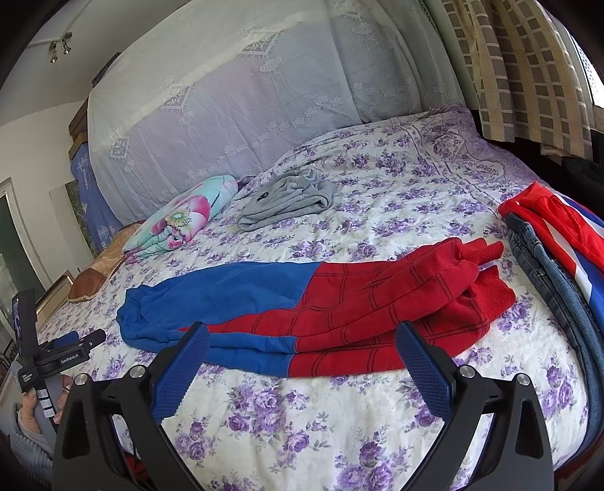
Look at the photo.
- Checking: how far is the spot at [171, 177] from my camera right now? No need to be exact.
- Roughly 39in
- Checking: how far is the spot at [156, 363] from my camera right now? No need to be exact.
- Roughly 3in
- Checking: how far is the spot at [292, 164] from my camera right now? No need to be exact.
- Roughly 31in
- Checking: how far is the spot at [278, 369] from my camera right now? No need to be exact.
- Roughly 8in
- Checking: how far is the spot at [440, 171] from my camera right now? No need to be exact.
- Roughly 21in
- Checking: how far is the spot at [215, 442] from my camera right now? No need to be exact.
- Roughly 6in
